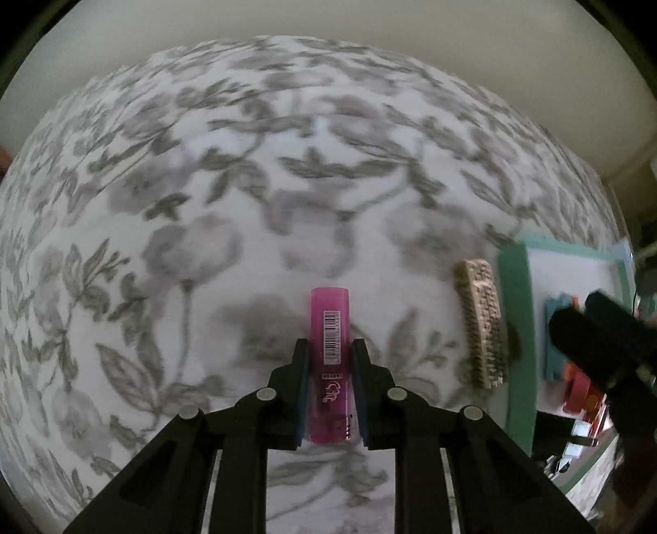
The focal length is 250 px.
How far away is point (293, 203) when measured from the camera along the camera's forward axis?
14.9 centimetres

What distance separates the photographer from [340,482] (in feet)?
0.36

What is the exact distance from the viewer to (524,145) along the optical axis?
0.685ft

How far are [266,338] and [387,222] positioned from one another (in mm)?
100

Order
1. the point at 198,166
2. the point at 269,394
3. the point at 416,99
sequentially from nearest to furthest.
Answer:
the point at 269,394
the point at 198,166
the point at 416,99

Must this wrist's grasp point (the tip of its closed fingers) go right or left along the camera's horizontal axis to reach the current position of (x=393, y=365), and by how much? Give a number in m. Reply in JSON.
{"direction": "right", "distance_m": 0.037}

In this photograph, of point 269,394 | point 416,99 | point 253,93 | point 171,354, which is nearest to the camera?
point 269,394

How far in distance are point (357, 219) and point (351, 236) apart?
0.01 m

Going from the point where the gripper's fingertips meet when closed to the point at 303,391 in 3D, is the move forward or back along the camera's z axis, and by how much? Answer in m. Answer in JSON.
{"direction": "back", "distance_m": 0.043}

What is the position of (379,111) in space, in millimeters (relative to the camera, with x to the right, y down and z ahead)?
(46, -151, 182)

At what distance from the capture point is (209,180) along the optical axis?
0.484 ft

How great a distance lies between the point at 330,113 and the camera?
17.5 centimetres

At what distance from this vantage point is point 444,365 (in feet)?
0.44

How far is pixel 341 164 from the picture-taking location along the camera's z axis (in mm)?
161

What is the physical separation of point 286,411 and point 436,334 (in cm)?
10.1

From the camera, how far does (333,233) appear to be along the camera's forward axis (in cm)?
14.7

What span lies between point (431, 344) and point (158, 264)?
172 millimetres

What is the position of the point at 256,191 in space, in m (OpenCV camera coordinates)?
(-0.045, -0.058, 0.149)

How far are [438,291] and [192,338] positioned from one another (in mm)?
147

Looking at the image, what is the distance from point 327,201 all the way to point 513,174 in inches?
7.37

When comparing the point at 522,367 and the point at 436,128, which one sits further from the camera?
the point at 436,128

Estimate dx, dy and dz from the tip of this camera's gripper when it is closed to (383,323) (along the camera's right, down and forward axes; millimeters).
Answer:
(32, -12, 6)

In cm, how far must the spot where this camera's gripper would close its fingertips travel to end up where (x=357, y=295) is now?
3.3

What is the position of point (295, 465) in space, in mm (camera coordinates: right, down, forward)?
(-18, 100, 111)

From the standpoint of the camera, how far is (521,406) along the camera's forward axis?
0.12 metres

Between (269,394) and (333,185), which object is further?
(333,185)
